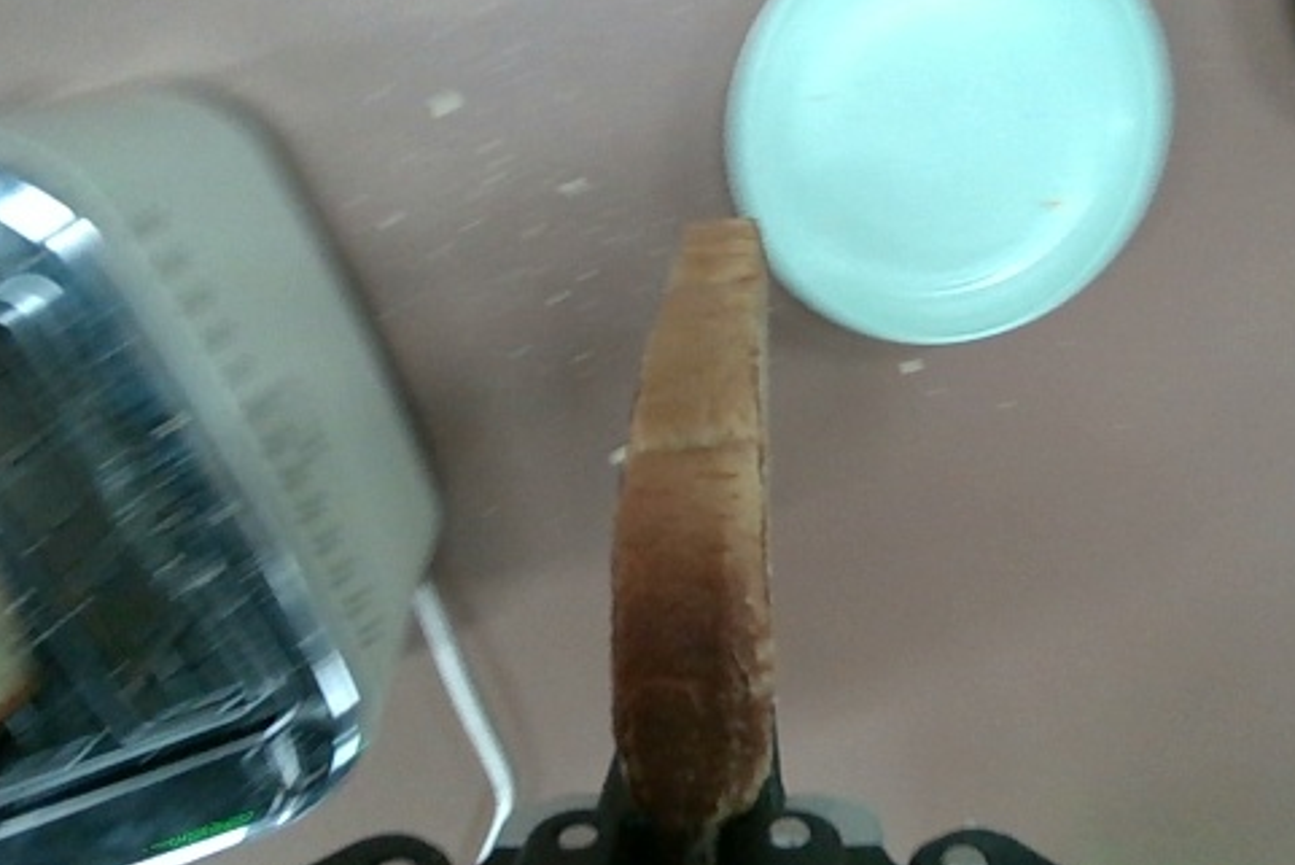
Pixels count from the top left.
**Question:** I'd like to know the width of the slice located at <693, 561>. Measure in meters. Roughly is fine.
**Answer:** About 0.02 m, judging by the image.

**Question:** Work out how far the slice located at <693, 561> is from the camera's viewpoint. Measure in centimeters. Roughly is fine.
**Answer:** Estimated at 12 cm.

